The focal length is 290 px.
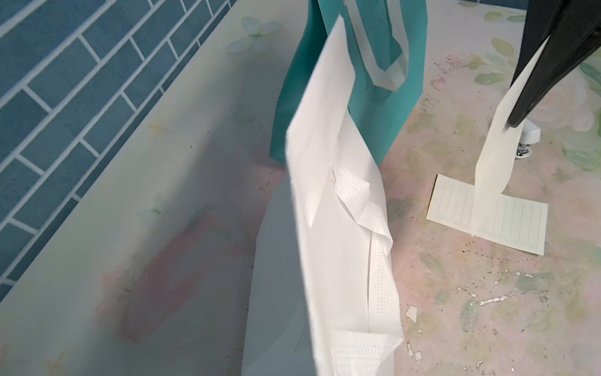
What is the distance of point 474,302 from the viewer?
0.297m

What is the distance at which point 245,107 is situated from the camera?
0.497 m

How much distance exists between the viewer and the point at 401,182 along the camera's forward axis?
1.267 ft

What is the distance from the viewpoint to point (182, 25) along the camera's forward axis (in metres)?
0.566

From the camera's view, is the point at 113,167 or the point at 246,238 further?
the point at 113,167

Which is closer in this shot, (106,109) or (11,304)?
(11,304)

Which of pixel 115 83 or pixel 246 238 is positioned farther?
pixel 115 83

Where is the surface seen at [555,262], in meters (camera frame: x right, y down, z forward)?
(0.303, 0.082, 0.304)

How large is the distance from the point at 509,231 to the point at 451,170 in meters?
0.104

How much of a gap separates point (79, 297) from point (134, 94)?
29.3 cm

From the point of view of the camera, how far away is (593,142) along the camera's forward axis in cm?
37.7

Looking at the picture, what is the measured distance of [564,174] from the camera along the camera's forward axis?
359 mm

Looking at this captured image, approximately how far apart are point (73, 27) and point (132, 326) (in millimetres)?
352

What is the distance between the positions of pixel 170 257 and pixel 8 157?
0.203 m

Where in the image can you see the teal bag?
(374, 31)

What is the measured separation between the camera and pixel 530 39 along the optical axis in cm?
16.2

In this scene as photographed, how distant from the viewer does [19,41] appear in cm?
36.8

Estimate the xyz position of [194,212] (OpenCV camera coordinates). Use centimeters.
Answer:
(-14.0, 3.4, 41.0)
